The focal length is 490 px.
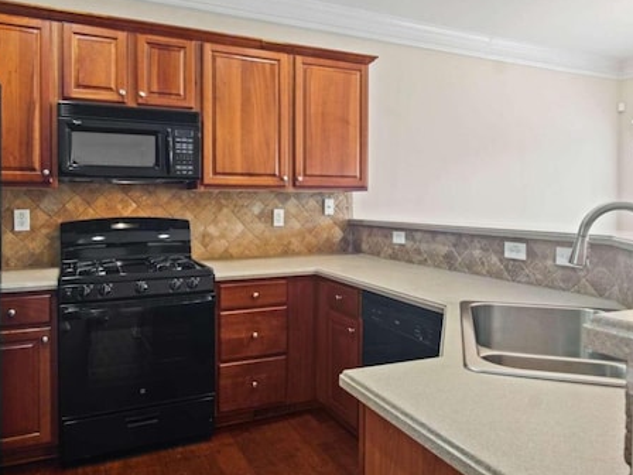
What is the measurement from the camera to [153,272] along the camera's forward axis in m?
2.52

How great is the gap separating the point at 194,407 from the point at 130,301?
661mm

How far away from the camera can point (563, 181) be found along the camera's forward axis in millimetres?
4856

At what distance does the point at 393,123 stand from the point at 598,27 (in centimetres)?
193

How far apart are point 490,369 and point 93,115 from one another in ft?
7.62

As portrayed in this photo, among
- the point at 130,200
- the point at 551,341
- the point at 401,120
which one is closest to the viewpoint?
the point at 551,341

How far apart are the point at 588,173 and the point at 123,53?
4485mm

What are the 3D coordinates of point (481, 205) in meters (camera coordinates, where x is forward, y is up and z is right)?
(4.44, 0.29, 1.47)

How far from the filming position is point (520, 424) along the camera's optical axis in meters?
0.93

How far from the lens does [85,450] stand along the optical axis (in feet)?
7.74

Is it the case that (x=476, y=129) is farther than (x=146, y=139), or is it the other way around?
(x=476, y=129)

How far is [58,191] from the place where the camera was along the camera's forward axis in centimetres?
284

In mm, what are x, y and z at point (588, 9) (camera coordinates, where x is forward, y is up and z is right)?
(3730, 1737, 2062)

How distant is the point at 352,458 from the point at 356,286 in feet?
2.77

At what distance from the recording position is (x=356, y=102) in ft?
11.0

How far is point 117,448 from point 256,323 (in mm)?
912

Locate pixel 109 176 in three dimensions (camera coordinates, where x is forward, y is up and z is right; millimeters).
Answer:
(2630, 337, -1131)

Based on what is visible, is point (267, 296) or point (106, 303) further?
point (267, 296)

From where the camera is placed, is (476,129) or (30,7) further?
(476,129)

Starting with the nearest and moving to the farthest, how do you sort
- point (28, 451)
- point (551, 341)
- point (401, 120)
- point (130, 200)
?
point (551, 341)
point (28, 451)
point (130, 200)
point (401, 120)

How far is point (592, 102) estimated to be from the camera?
499 cm

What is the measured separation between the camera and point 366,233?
143 inches

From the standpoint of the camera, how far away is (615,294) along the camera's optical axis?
1.96 meters
